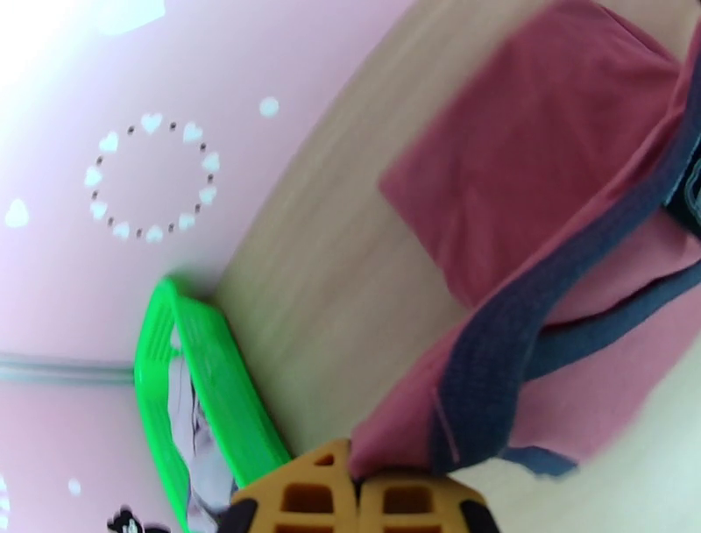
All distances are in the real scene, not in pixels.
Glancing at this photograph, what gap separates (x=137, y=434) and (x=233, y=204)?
416 millimetres

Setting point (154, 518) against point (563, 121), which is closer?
point (563, 121)

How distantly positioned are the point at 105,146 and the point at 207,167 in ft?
0.417

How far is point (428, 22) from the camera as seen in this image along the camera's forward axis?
1.031 ft

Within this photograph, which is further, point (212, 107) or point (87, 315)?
point (87, 315)

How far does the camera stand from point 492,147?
25.0cm

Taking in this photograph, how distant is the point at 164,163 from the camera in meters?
0.348

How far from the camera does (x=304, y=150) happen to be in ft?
1.368

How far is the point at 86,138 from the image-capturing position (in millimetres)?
273

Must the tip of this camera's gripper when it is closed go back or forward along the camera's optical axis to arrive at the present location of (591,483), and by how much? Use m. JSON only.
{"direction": "forward", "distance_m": 0.091}

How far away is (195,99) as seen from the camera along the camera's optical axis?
314 mm

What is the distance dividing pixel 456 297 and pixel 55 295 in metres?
0.504

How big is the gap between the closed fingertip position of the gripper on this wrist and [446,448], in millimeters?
29

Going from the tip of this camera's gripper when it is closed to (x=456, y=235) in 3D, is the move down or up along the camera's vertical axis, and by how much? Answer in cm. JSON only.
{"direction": "up", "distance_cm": 7.8}

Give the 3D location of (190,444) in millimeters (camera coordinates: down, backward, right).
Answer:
(203, -371, -199)

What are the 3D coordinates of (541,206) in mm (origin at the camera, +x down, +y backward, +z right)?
(-47, -227, 128)

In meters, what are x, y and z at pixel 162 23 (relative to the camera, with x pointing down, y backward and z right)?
(-0.230, -0.235, -0.178)

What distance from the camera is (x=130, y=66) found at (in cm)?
24.9

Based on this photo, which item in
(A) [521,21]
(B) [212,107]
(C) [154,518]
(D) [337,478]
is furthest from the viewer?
(C) [154,518]

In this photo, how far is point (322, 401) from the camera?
35.6cm

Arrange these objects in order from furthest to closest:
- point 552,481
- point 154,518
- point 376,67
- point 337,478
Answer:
1. point 154,518
2. point 376,67
3. point 552,481
4. point 337,478

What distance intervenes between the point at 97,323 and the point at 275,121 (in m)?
0.398

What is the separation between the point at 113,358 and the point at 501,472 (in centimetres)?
60.4

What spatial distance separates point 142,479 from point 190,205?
1.420 ft

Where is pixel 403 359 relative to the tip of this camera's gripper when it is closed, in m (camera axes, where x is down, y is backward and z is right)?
(0.023, -0.211, 0.037)

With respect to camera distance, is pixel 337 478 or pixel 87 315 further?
pixel 87 315

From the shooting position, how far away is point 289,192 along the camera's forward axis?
0.425 metres
